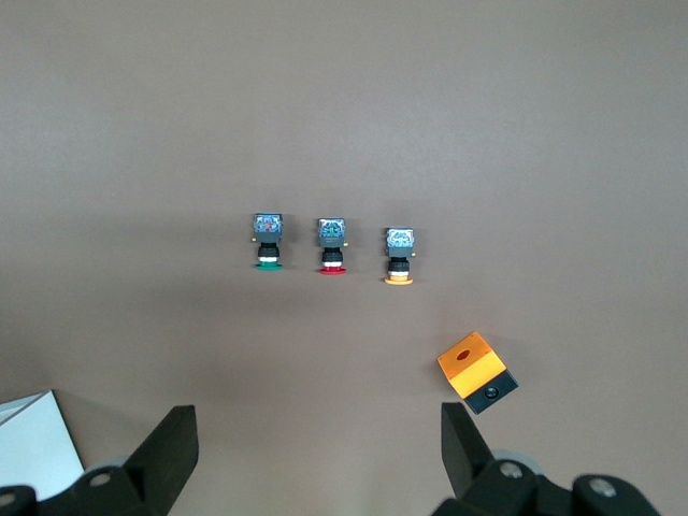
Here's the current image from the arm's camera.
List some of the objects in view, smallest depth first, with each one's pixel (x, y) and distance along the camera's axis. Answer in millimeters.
- orange and black block: [472, 367], 546 mm
- white box: [38, 450], 571 mm

